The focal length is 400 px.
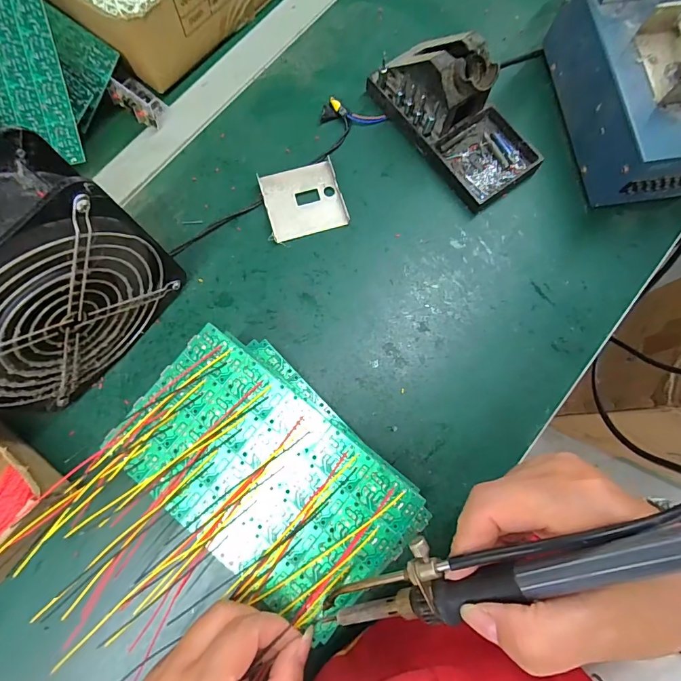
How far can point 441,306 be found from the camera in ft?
1.138

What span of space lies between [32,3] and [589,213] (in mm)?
517

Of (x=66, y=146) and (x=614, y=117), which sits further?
(x=66, y=146)

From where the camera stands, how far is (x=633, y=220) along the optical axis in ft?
1.212

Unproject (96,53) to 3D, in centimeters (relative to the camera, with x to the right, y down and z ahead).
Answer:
(-22.9, -27.0, 37.9)

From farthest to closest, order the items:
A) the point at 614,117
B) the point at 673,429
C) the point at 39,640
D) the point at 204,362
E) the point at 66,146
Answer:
the point at 673,429
the point at 66,146
the point at 614,117
the point at 39,640
the point at 204,362

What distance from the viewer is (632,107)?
1.021 ft

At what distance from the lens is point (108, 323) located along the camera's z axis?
29.5 cm

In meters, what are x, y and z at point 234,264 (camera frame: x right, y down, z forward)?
(-0.094, -0.067, 0.357)

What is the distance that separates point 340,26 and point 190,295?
324mm

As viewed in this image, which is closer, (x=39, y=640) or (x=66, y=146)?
(x=39, y=640)

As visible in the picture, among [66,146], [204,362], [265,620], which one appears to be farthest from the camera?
[66,146]

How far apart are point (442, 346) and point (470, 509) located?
0.181 meters

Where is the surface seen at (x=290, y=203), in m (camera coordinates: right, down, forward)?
(-0.045, -0.124, 0.365)

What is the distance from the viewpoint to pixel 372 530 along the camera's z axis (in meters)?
0.243

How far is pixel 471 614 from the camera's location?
0.169 metres

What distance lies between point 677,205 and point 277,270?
367mm

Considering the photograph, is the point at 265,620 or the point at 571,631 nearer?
the point at 571,631

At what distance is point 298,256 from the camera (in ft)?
1.172

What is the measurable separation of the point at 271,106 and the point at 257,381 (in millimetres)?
287

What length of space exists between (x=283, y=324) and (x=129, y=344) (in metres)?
0.128

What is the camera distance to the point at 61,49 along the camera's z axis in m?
0.387

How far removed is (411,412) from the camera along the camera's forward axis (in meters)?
0.328
